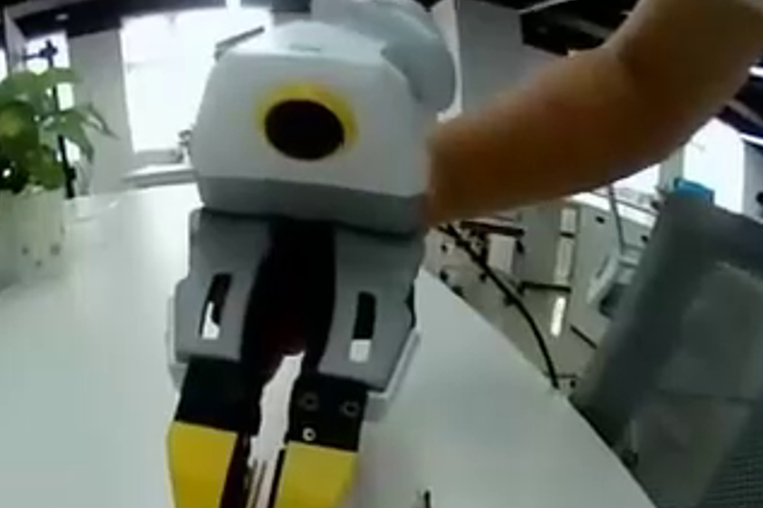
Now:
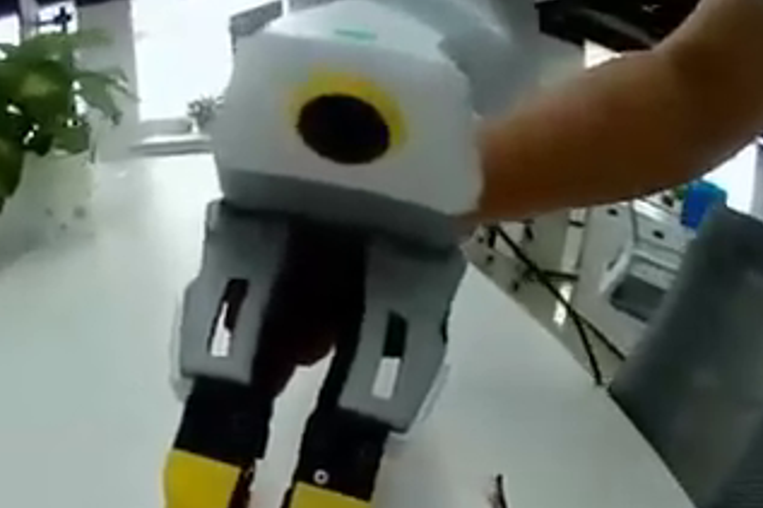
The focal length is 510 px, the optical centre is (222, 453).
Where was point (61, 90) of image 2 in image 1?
[31, 129]
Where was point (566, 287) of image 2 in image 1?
[560, 300]
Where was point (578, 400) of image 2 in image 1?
[536, 402]
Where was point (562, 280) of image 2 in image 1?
[555, 293]
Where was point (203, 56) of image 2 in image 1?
[186, 86]
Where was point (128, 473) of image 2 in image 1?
[64, 495]
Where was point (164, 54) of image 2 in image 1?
[155, 84]
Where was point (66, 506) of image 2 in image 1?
out of view
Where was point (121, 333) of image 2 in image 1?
[79, 363]
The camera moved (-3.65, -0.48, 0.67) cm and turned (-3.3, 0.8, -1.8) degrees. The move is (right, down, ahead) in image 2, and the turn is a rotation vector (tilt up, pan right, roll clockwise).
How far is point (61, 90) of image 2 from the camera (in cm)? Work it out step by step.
Match in image 1: (31, 129)
Lens distortion: too large to triangulate
Estimated depth ≈ 45.6 cm
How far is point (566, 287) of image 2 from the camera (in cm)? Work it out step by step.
Match in image 1: (560, 300)
Lens distortion: too large to triangulate
Estimated depth ≈ 253.3 cm
